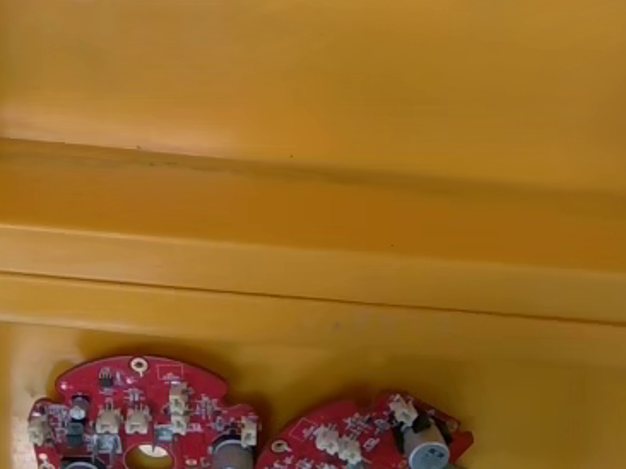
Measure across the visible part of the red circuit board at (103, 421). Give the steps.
Physical size ≈ 7.0 cm
Edges: (40, 400), (210, 456)
Size in the image = √((210 - 40)² + (456 - 400)²) = 179 px
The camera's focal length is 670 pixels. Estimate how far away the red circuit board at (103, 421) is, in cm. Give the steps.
Distance = focal length × physical size / size in the image = 670 × 7.0 / 179 = 26.2 cm
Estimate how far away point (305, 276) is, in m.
0.19
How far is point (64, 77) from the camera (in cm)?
23.3
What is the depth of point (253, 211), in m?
0.20
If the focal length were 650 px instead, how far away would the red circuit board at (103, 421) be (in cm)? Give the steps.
Distance = focal length × physical size / size in the image = 650 × 7.0 / 179 = 25.4 cm
